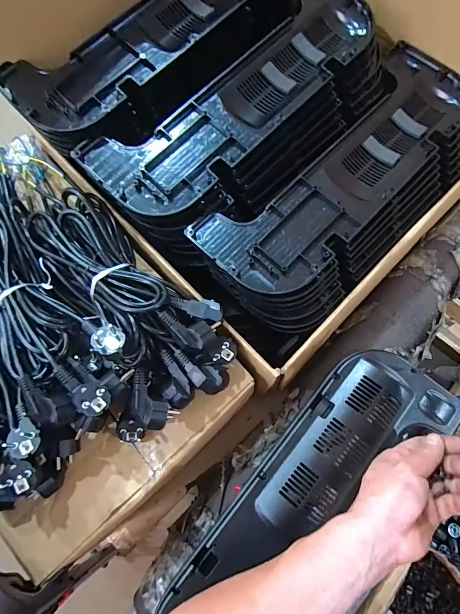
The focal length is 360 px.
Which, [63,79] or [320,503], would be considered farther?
[63,79]

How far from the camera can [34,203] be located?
55.3cm

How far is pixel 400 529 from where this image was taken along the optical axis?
32.5 cm

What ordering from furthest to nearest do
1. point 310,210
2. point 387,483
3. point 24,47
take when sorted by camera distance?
point 24,47
point 310,210
point 387,483

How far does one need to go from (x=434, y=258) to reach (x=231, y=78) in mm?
421

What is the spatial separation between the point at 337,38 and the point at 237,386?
539 millimetres

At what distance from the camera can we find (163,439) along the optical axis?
0.460 metres

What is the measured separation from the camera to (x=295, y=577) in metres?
0.318

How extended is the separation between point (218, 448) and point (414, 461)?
409 millimetres

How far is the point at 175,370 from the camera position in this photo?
432 mm

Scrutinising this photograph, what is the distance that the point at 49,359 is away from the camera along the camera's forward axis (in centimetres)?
42.3

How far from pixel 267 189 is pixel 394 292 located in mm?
261

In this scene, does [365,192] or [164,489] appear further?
[164,489]

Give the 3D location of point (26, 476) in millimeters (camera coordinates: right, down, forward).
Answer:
(-217, 184, 396)

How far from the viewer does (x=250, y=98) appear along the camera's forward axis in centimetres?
53.0

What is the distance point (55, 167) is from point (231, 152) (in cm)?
28.1

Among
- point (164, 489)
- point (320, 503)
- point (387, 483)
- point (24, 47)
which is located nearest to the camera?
point (387, 483)

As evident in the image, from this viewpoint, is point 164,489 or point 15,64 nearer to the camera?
point 15,64

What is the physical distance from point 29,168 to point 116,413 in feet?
1.281

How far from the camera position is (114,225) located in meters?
0.521

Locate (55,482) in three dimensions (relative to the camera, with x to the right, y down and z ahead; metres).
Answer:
(-0.203, 0.207, 0.431)

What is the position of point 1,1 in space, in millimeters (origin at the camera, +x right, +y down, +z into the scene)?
(-291, -392, 501)

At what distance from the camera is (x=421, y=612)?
0.521 meters
